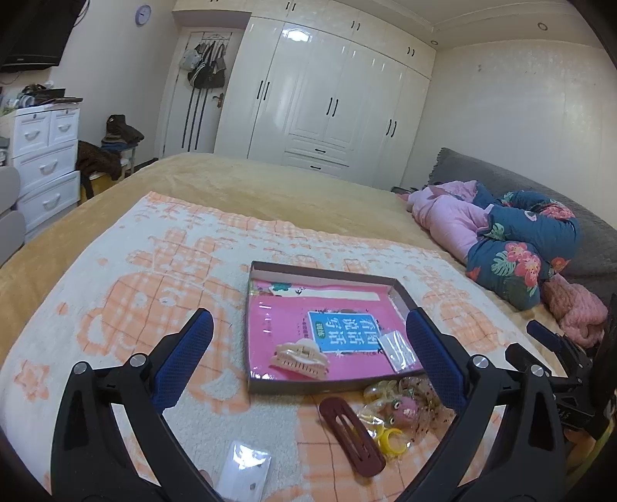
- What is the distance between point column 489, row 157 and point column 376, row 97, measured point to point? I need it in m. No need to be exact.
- 1.5 meters
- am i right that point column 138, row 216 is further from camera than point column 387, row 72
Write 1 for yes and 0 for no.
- 0
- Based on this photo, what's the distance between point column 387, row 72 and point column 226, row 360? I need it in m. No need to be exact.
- 3.2 meters
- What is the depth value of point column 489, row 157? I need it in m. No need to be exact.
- 1.6 meters
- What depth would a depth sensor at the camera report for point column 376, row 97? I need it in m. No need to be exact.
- 2.4 meters
